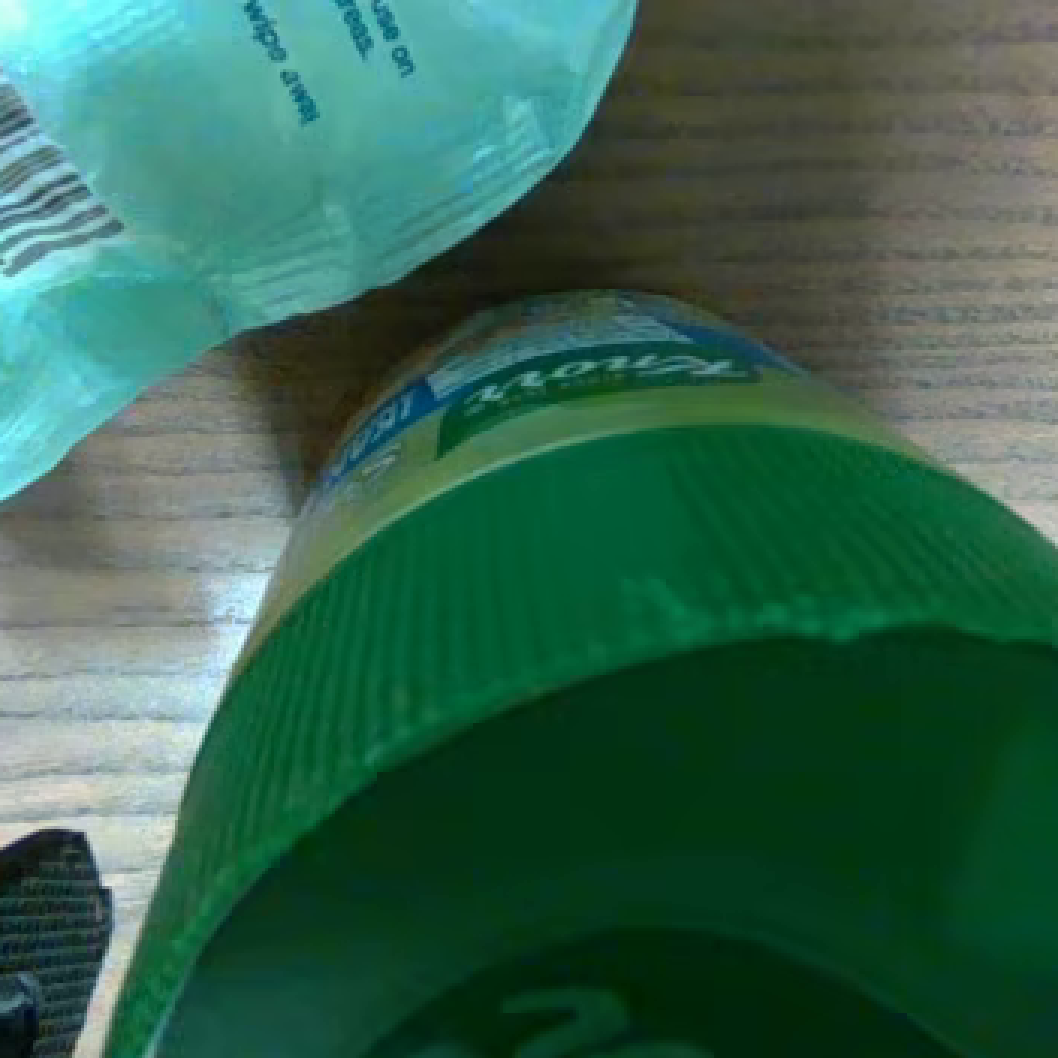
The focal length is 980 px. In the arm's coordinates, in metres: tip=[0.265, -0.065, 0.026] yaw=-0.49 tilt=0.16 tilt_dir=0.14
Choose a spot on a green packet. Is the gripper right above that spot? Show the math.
Green packet: pixel (152, 170)
Where the gripper would land: (531, 688)
Gap right in the picture ≈ -0.030 m
Gap up in the picture ≈ 0.065 m
Picture right, in the arm's axes = (cos(yaw), sin(yaw)) = (cos(-0.49), sin(-0.49)) = (0.882, -0.471)
Picture up, in the arm's axes = (-sin(yaw), cos(yaw)) = (0.471, 0.882)
Move = gap right * picture right + gap up * picture up = -0.030 * (0.882, -0.471) + 0.065 * (0.471, 0.882) = (0.004, 0.071) m
Goal = tip + move = (0.265, -0.065) + (0.004, 0.071) = (0.269, 0.006) m
Distance to move = sqrt(0.004^2 + 0.071^2) = 0.071 m
Lined up (within 0.02 m)? 0.071 >= 0.02, so no
